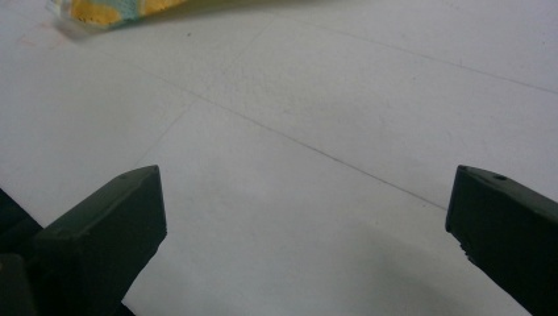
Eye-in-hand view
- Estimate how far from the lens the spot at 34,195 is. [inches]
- 6.2 inches
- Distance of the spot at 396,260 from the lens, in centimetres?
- 12.0 centimetres
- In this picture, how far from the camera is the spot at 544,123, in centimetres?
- 14.4 centimetres
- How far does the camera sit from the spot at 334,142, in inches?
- 6.0 inches
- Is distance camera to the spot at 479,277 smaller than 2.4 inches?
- no
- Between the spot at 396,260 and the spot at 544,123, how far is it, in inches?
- 4.2 inches
